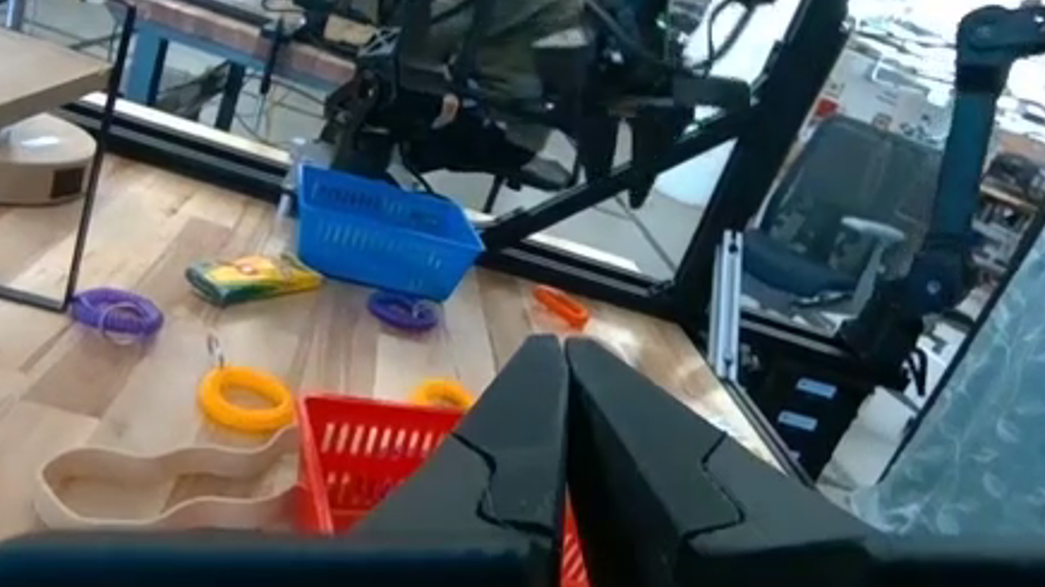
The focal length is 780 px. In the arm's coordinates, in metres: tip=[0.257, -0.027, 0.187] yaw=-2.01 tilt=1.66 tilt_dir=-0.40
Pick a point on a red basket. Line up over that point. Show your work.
Red basket: pixel (375, 456)
Going straight down, the gripper lands: below the image
Error right in the image ~ -0.011 m
Error up in the image ~ 0.225 m
Image right, in the arm's axes = (cos(yaw), sin(yaw)) = (cos(-2.01), sin(-2.01)) = (-0.425, -0.905)
Image up, in the arm's axes = (-sin(yaw), cos(yaw)) = (0.905, -0.425)
Move = error right * image right + error up * image up = -0.011 * (-0.425, -0.905) + 0.225 * (0.905, -0.425) = (0.208, -0.086) m
New position = tip + move = (0.257, -0.027) + (0.208, -0.086) = (0.465, -0.113) m
Distance to move = sqrt(0.208**2 + (-0.086)**2) = 0.225 m
Already lined up (within 0.02 m)? 0.225 >= 0.02, so no
